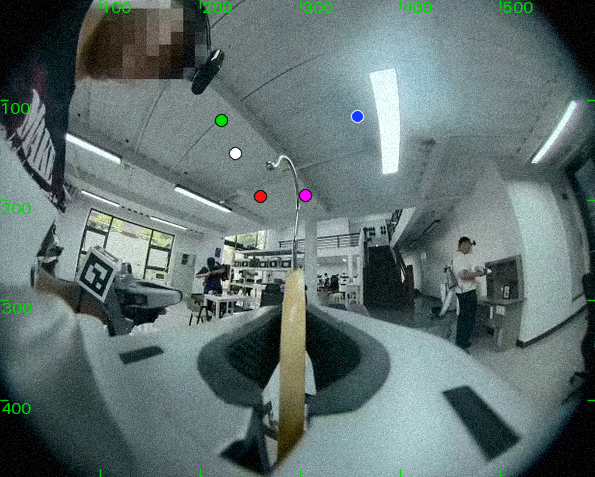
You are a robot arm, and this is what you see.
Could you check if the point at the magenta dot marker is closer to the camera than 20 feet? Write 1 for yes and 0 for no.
1

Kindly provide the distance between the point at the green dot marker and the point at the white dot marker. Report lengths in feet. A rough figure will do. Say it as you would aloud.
two feet

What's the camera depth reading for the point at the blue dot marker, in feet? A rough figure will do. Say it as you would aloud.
four feet

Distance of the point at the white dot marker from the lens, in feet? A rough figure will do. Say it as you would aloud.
six feet

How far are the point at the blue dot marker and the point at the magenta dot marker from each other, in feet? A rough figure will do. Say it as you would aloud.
six feet

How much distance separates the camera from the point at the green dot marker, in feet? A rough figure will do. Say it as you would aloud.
four feet

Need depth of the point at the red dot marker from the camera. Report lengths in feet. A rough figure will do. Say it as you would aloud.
ten feet

